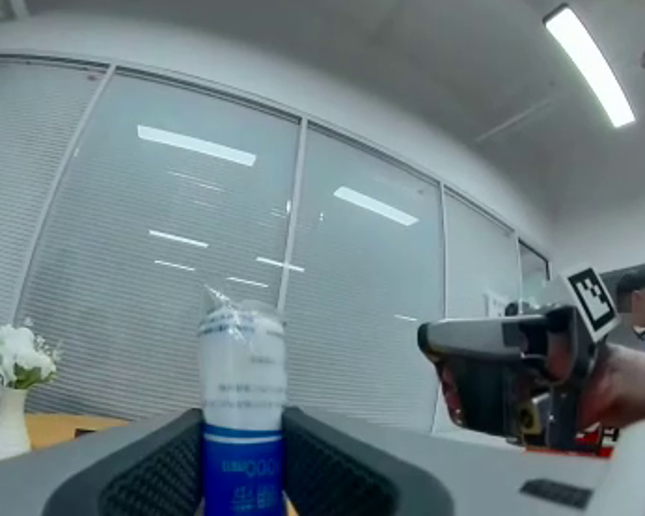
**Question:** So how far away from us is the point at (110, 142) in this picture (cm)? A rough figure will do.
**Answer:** I'd estimate 101 cm.

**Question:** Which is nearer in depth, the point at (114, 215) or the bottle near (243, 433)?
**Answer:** That's the bottle near (243, 433).

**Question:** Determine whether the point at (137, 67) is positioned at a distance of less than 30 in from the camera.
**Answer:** no

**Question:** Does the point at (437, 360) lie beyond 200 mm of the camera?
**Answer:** yes

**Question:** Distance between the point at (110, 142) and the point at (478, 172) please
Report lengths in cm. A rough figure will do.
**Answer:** About 279 cm, straight-line.

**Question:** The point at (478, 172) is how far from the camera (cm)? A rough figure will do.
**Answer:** Around 250 cm.

